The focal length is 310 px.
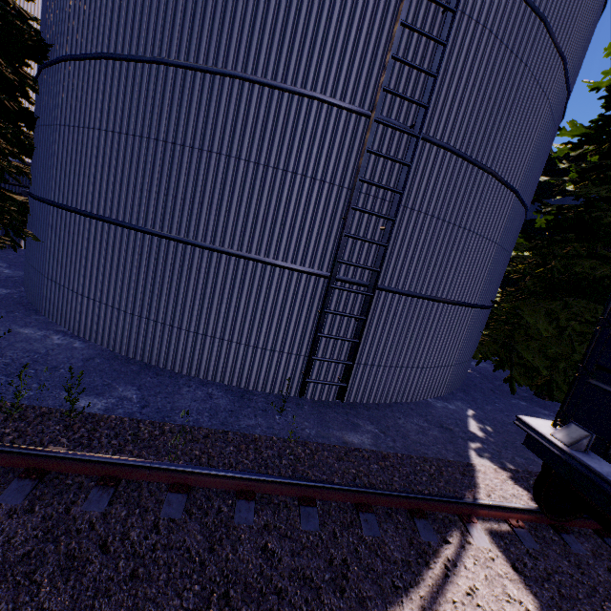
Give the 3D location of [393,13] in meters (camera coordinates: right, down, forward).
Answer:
(1.57, -5.17, 5.41)

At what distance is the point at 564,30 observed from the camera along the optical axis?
22.9 feet

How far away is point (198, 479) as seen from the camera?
3727 millimetres

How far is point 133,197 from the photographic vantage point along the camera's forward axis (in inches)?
244

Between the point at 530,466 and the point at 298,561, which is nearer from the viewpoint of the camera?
the point at 298,561

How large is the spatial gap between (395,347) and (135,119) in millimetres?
7285

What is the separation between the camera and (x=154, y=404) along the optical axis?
17.6 ft

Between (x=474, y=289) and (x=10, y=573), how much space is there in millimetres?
9412

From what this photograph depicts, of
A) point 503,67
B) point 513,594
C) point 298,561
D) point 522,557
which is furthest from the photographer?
point 503,67

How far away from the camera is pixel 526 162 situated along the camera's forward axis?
25.6 ft

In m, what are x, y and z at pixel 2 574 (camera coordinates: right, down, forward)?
(-2.46, 2.18, 2.48)

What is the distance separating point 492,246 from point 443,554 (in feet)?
23.4

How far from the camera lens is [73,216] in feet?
22.6

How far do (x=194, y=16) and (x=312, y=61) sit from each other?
2.26 meters

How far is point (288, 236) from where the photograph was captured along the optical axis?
19.8 feet

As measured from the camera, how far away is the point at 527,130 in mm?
7359

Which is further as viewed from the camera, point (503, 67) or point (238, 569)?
point (503, 67)

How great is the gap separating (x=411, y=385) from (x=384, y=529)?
14.9 ft

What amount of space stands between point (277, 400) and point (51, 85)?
8.96m

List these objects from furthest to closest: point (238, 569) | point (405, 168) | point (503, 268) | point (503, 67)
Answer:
point (503, 268) > point (503, 67) > point (405, 168) > point (238, 569)

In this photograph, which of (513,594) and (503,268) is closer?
(513,594)

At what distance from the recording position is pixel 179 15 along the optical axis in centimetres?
549

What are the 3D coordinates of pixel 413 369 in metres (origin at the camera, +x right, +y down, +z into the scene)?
(2.76, 1.64, 7.79)
